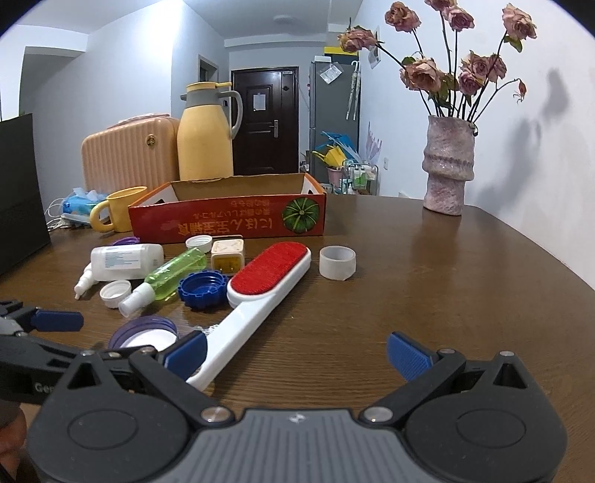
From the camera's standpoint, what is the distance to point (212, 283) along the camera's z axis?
305 mm

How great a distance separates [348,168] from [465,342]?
222.9 cm

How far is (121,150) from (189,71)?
118.74 inches

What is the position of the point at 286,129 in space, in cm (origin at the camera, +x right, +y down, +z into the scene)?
(-20.9, -235.9, 428.9)

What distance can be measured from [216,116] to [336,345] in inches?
23.73

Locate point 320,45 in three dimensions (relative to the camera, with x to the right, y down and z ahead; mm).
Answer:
(376, -3761, 3538)

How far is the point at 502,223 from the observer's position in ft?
1.950

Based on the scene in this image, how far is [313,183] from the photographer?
534 millimetres

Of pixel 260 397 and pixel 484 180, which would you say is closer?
pixel 260 397

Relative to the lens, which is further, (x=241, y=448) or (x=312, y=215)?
(x=312, y=215)

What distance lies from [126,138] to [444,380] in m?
0.777

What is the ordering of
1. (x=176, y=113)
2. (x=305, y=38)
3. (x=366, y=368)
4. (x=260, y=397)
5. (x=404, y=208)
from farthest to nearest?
(x=305, y=38) > (x=176, y=113) > (x=404, y=208) > (x=366, y=368) > (x=260, y=397)

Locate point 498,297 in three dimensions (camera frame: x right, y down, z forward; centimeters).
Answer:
(25.6, 3.8, 28.7)

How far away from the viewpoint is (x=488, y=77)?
386 mm

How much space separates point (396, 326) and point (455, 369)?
0.614 ft

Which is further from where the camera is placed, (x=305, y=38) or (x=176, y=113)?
(x=305, y=38)

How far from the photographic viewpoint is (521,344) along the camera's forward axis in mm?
209

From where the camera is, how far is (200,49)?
8.724 feet

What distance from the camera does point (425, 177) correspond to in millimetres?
1202

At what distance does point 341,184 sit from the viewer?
243.8cm

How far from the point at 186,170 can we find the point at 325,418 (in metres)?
0.683

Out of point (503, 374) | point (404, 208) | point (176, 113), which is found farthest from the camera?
point (176, 113)

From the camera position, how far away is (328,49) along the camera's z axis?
2513 millimetres
